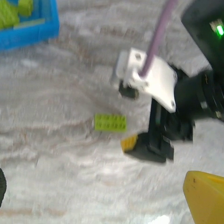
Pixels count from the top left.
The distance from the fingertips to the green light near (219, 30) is 14 cm.
